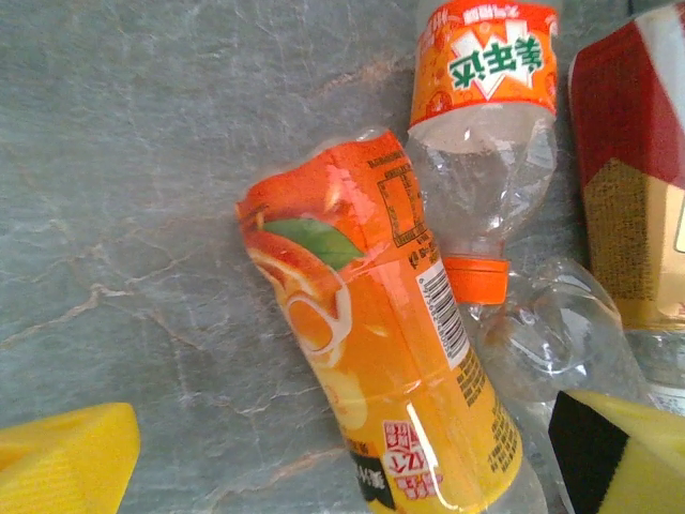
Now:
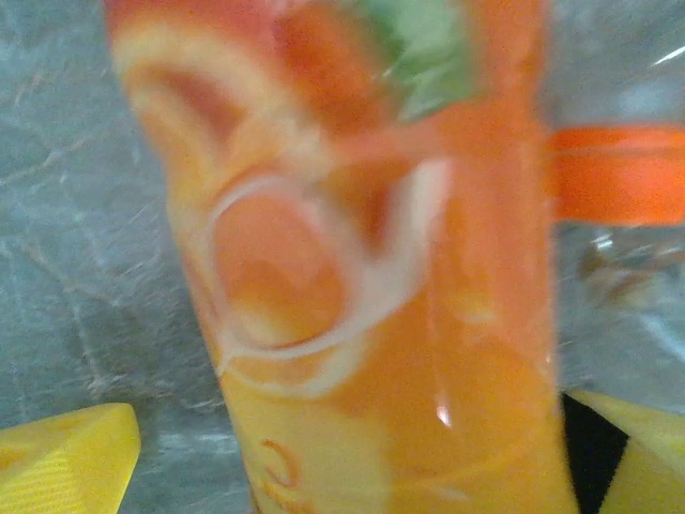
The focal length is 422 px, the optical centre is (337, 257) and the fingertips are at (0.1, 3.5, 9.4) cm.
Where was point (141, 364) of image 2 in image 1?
[211, 386]
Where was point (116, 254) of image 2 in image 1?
[202, 318]
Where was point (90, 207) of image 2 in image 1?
[191, 291]
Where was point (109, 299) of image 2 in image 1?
[197, 345]
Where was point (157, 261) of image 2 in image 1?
[226, 323]
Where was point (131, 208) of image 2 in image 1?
[213, 292]
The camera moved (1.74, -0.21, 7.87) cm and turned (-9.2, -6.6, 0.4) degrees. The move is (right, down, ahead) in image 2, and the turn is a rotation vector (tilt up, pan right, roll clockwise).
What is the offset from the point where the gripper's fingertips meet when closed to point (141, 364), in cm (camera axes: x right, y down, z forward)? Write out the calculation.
Match in image 1: (211, 386)
Lens distortion: small
With the camera's turn undone = (211, 386) rotated by (9.2, 6.6, -0.4) degrees = (266, 313)
Shift in x = 266 - 141 = 125 px
Pixels from centre = 266 - 337 = -71 px
Depth = (focal length * move right - pixels from centre * move ahead) / shift = (422 * 1.74 - (-71) * 7.87) / 125 = (734.28 - (-558.77)) / 125 = 1293.05 / 125 = 10.3 cm
Right of the camera = (x - centre x) * depth / focal length = (141 - 337) * 10.3 / 422 = -4.8 cm
Down from the camera = (y - centre y) * depth / focal length = (364 - 257) * 10.3 / 422 = 2.6 cm
Offset = (right, down, depth) - fingertips = (-4.8, 2.6, 10.3) - (0.1, 3.5, 9.4) = (-4.9, -0.9, 0.9) cm
Between the fingers? maybe
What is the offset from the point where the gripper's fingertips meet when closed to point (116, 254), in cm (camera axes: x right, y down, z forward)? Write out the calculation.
Match in image 1: (202, 318)
Lens distortion: small
With the camera's turn undone = (202, 318) rotated by (9.2, 6.6, -0.4) degrees = (255, 250)
Shift in x = 255 - 116 = 139 px
Pixels from centre = 255 - 337 = -82 px
Depth = (focal length * move right - pixels from centre * move ahead) / shift = (422 * 1.74 - (-82) * 7.87) / 139 = (734.28 - (-645.34)) / 139 = 1379.62 / 139 = 9.9 cm
Right of the camera = (x - centre x) * depth / focal length = (116 - 337) * 9.9 / 422 = -5.2 cm
Down from the camera = (y - centre y) * depth / focal length = (254 - 257) * 9.9 / 422 = -0.1 cm
Offset = (right, down, depth) - fingertips = (-5.2, -0.1, 9.9) - (0.1, 3.5, 9.4) = (-5.3, -3.6, 0.5) cm
Between the fingers? no
